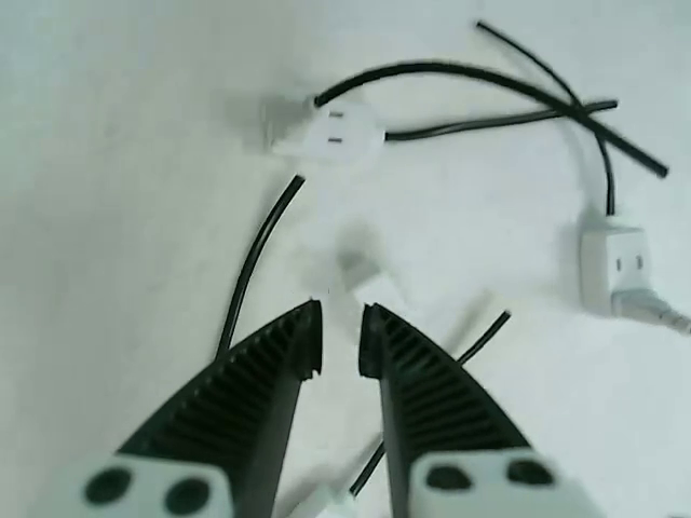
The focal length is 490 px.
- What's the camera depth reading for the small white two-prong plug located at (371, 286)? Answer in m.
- 0.255 metres
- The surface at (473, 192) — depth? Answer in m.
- 0.262 metres
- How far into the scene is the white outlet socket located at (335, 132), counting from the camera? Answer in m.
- 0.243 metres
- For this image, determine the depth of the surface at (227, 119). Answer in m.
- 0.239 metres
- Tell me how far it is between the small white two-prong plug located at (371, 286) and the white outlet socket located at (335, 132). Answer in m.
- 0.081 metres
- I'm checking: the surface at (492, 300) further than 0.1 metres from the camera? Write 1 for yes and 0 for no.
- 1
